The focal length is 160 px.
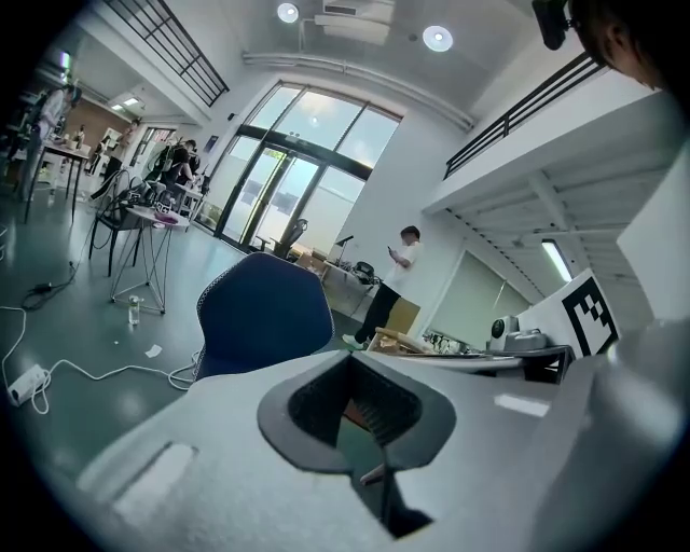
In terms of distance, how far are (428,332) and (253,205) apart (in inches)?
171.55

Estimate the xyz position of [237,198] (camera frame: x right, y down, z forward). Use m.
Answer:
(-2.204, -1.529, 2.821)

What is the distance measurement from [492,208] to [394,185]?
1669 millimetres

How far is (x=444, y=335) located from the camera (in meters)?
3.15

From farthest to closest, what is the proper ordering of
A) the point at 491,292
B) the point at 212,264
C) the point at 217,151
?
the point at 491,292 → the point at 217,151 → the point at 212,264

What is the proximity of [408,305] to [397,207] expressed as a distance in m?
1.75

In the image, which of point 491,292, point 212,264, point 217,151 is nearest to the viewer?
point 212,264

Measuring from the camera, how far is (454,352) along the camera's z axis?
10.365 ft

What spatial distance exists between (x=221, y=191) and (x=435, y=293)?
483.8cm

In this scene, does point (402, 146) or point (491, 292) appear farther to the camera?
point (491, 292)

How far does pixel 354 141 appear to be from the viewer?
275.5 cm

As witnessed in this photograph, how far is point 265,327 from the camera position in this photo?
0.46m

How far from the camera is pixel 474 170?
148.9 centimetres

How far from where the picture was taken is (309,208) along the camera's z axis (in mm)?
2868

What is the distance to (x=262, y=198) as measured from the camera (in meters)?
2.81

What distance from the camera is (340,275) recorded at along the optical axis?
2508 millimetres

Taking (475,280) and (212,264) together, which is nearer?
(212,264)

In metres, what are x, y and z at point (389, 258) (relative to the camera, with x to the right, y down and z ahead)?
(0.755, -0.259, 2.714)

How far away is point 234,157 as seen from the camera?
2712 millimetres

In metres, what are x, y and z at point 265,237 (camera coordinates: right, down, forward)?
(-1.514, -0.680, 2.890)

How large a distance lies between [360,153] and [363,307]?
2922 mm

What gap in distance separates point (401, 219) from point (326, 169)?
170.9cm

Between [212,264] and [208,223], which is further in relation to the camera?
[208,223]
